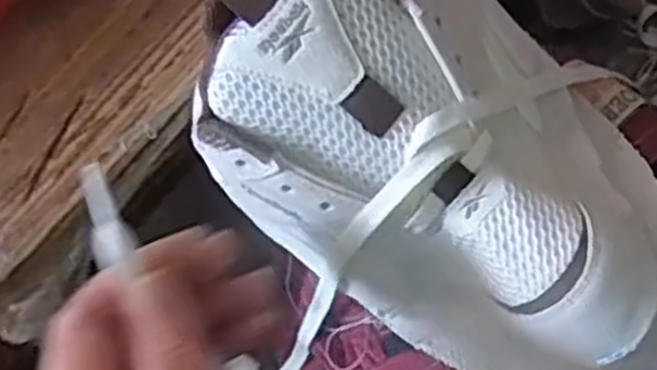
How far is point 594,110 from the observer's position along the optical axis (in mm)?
359

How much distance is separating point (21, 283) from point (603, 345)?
24.4 cm

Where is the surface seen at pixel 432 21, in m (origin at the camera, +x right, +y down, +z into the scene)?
(0.039, -0.061, 0.309)

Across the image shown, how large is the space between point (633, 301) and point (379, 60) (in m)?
0.131

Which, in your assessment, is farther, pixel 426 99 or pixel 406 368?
pixel 406 368

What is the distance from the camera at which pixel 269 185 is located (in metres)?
0.315

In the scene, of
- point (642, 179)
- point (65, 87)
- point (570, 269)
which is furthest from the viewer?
point (65, 87)

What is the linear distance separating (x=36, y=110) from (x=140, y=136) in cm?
4.7

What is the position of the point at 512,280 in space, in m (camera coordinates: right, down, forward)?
(0.069, 0.036, 0.303)

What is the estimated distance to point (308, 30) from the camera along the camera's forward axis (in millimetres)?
302

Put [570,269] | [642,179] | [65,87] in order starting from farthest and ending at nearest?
[65,87]
[642,179]
[570,269]

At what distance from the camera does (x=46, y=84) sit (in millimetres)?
387

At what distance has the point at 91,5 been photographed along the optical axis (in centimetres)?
39.3

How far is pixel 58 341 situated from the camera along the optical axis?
27.4 cm

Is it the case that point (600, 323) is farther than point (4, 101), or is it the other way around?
point (4, 101)

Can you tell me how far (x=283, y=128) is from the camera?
12.23 inches

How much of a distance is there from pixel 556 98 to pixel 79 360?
8.26 inches

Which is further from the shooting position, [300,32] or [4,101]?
[4,101]

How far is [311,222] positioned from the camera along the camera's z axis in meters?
0.324

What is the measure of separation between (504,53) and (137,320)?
0.568 feet

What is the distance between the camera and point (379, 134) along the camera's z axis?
0.305 m

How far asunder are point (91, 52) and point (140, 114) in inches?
1.43

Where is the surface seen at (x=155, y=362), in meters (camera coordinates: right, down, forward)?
(-0.054, 0.056, 0.270)
